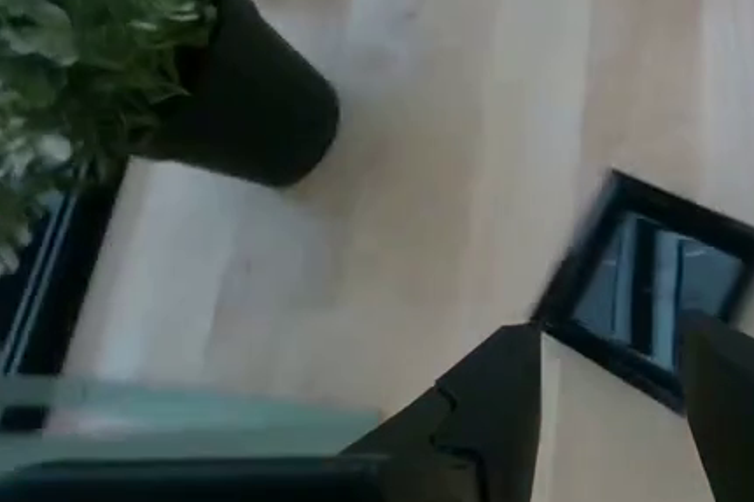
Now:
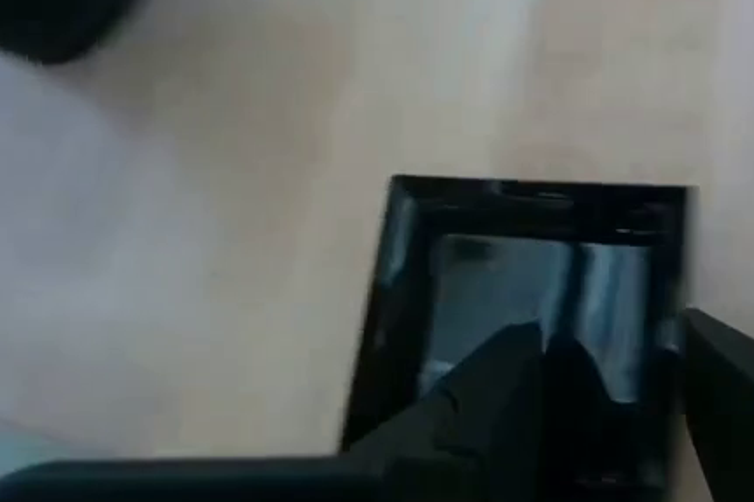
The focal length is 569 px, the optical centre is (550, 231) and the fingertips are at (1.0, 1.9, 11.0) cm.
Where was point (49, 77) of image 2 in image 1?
[283, 197]
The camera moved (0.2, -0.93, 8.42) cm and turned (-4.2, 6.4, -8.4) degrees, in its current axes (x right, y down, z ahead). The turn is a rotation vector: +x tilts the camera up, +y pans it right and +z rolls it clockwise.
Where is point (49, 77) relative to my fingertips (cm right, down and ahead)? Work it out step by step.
In image 1: (283, 197)
Lens distortion: small
Corrected for the turn = (283, 197) rotated by (4.2, -6.4, 8.4) degrees = (210, 105)
Disparity in x = 210 − 49 = 161 px
Pixels from centre = 210 − 550 = -340 px
Depth = (focal length × move right − pixels from centre × move ahead) / disparity = (569 × 0.2 − (-340) × 8.42) / 161 = (113.8 − (-2862.8)) / 161 = 2976.6 / 161 = 18.5 cm
Right of the camera ≈ -16.5 cm
Down from the camera ≈ -5.0 cm
Offset = (right, down, depth) − fingertips = (-16.5, -5.0, 18.5) − (1.0, 1.9, 11.0) = (-17.5, -6.9, 7.5) cm
Between the fingers? no
